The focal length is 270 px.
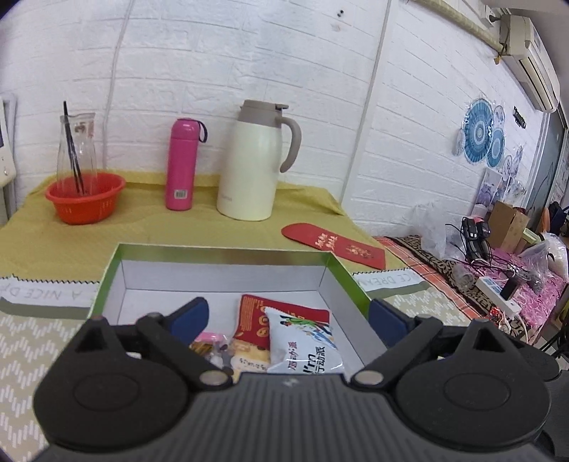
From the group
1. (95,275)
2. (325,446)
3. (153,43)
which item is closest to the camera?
(325,446)

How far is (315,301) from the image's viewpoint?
36.5cm

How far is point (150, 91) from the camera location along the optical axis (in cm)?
46.5

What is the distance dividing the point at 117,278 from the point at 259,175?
1.199 ft

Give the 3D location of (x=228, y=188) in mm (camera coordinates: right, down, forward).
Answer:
(-140, -105, 558)

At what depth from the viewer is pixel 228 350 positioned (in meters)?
0.219

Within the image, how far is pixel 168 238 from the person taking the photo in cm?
43.8

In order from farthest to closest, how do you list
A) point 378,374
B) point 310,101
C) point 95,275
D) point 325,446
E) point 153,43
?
point 310,101 > point 153,43 > point 95,275 > point 378,374 > point 325,446

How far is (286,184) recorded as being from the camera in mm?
703

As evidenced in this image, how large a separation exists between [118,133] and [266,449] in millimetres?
654

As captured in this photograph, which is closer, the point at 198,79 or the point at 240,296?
the point at 240,296

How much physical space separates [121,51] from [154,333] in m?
0.637

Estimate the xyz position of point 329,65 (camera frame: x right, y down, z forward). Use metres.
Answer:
(0.096, -0.453, 0.592)

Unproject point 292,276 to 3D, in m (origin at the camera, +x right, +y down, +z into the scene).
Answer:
(-0.002, 0.055, 0.361)

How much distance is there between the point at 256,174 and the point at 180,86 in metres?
0.278

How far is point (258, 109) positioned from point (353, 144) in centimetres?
34.3

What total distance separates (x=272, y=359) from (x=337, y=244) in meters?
0.380

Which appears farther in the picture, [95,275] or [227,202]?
[227,202]

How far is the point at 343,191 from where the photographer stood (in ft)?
2.610

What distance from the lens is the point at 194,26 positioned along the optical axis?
1.398 ft

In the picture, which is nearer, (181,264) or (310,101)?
(181,264)

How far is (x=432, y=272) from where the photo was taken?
71.9 centimetres

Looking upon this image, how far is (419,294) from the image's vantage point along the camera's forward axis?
444mm
